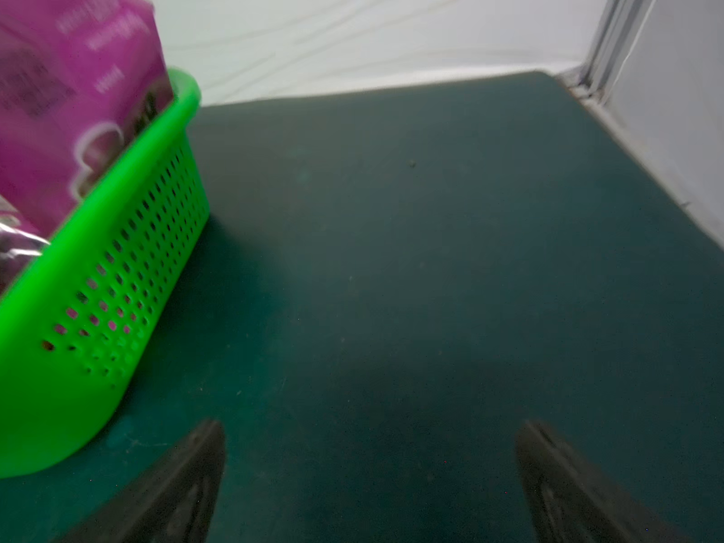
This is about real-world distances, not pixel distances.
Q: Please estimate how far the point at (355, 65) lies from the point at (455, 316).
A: 35 cm
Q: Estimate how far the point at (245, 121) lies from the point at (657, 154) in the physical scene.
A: 48 cm
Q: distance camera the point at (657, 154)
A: 33 cm
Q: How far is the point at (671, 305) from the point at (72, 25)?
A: 36 cm
